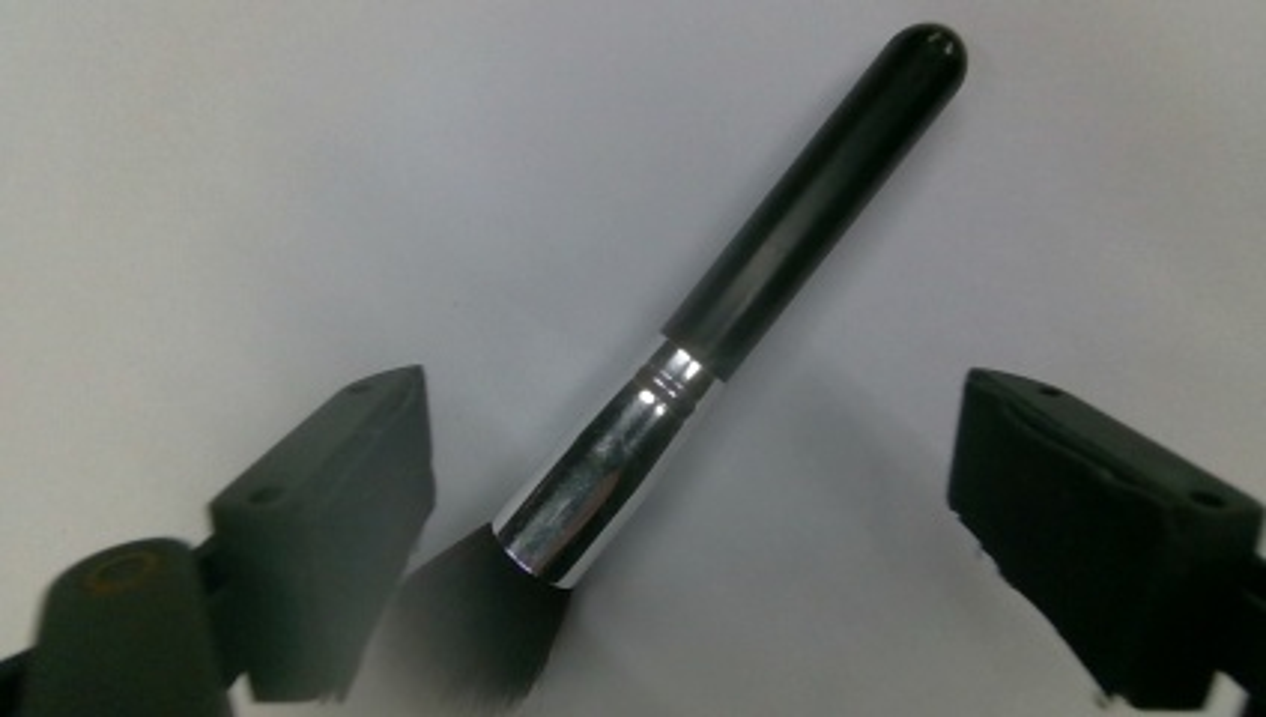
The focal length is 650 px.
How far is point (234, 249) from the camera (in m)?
0.145
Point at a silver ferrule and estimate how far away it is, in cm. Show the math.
Pixel: (556, 527)
Endpoints: (524, 565), (690, 357)
Span in pixels = sqrt((690 - 524)**2 + (565 - 357)**2) = 266 px
Actual span ~ 5.0 cm
Distance from the camera = focal length * actual span / span in pixels = 650 * 5.0 / 266 = 12.2 cm
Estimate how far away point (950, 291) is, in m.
0.135
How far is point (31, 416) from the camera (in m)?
0.150
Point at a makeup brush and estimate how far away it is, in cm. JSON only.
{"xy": [482, 604], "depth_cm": 12.2}
